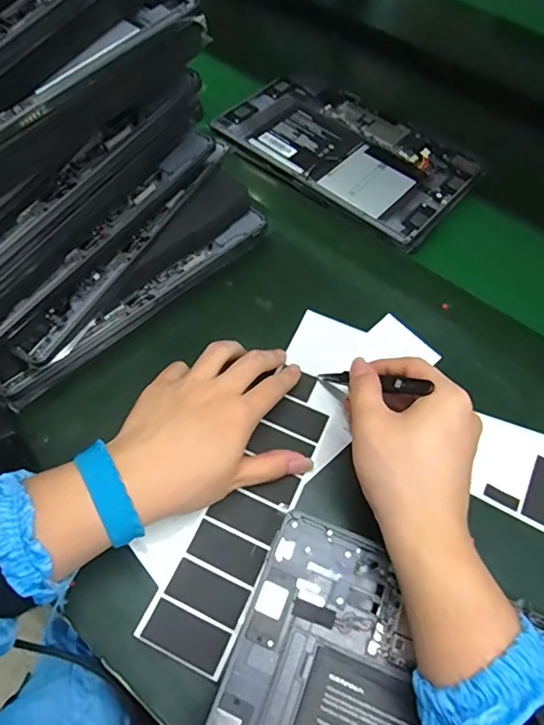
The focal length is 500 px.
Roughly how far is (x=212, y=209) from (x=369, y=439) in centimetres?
24.5

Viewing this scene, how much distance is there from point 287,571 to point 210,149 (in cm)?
32.6

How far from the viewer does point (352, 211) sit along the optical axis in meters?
0.484

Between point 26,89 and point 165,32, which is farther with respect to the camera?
point 165,32

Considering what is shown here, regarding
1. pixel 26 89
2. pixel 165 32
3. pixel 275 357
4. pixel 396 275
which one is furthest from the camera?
pixel 396 275

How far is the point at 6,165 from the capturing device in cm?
26.1

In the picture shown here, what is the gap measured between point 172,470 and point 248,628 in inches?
3.97

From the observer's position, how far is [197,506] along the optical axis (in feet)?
1.043

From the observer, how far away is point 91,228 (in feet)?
1.181

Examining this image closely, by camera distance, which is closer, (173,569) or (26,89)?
(26,89)

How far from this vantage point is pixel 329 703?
0.271m

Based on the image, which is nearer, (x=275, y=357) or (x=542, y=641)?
(x=542, y=641)

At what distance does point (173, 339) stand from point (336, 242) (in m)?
0.171

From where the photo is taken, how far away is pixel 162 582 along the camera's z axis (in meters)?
0.318

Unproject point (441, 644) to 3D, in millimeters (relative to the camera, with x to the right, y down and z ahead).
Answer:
(81, 134, 238)

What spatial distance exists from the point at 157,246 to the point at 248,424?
0.165m

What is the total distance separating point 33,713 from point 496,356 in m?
0.478

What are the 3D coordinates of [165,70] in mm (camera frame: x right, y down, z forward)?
(-66, -182, 310)

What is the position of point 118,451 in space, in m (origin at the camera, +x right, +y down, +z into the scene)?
(-0.093, 0.054, 0.302)

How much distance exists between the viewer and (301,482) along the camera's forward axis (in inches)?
14.02

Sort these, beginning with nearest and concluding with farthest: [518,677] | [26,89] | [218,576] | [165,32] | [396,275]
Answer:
[518,677], [26,89], [165,32], [218,576], [396,275]

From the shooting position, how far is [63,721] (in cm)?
39.7

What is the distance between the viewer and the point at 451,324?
16.88 inches
